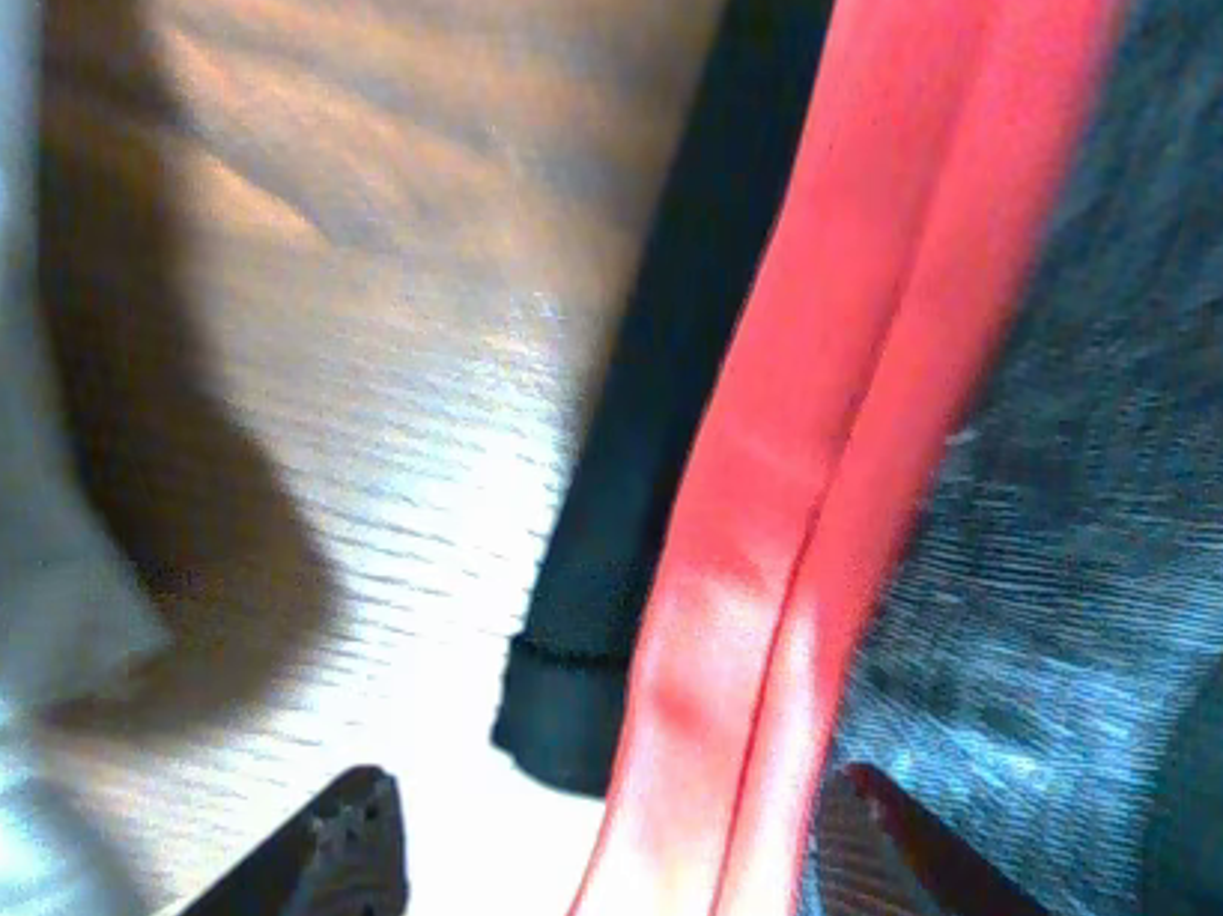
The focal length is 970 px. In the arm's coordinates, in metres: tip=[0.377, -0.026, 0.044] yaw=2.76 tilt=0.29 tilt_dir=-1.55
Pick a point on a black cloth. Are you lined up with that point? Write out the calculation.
Black cloth: pixel (562, 705)
Going straight down, the gripper lands at: (637, 679)
Gap right in the image ≈ -0.013 m
Gap up in the image ≈ -0.012 m
Image right, in the arm's axes = (cos(yaw), sin(yaw)) = (cos(2.76), sin(2.76)) = (-0.928, 0.372)
Image up, in the arm's axes = (-sin(yaw), cos(yaw)) = (-0.372, -0.928)
Move = gap right * image right + gap up * image up = -0.013 * (-0.928, 0.372) + (-0.012) * (-0.372, -0.928) = (0.017, 0.006) m
Goal = tip + move = (0.377, -0.026) + (0.017, 0.006) = (0.394, -0.020) m
Length of the move = sqrt(0.017^2 + 0.006^2) = 0.018 m
Lined up (within 0.02 m)? 0.018 < 0.02, so yes
